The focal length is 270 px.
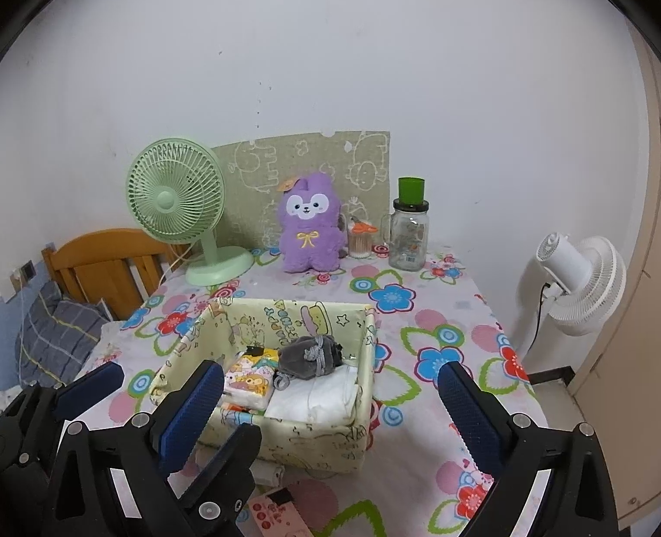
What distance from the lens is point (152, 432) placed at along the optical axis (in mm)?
56

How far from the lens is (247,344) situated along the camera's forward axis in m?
0.33

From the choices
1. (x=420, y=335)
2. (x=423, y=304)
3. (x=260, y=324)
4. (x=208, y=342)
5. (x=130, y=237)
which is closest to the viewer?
(x=208, y=342)

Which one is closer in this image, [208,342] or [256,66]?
[208,342]

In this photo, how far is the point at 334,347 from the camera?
0.24 metres

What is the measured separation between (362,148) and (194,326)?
1.646 ft

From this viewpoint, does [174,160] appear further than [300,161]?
No

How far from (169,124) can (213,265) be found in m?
0.41

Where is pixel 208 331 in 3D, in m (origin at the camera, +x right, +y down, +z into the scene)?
(-0.142, 0.071, 0.282)

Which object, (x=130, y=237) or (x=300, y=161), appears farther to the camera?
(x=130, y=237)

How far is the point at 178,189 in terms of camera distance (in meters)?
0.40

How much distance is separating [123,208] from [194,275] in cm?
41.7

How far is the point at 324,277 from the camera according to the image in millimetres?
532

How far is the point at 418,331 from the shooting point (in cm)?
37.4

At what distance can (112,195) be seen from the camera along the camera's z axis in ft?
2.05

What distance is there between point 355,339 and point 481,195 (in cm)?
52.8

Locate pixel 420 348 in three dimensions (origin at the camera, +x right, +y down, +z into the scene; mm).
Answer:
(124, 109, 341)

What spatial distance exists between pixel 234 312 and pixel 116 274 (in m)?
0.77

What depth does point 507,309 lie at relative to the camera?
0.73 metres

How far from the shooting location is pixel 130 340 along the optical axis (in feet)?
1.24

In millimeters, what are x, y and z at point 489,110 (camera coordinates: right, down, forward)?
(381, -390, 478)

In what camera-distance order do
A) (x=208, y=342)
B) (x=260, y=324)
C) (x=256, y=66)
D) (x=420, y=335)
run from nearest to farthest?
(x=208, y=342) → (x=260, y=324) → (x=420, y=335) → (x=256, y=66)

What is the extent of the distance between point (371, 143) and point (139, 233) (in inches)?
27.16
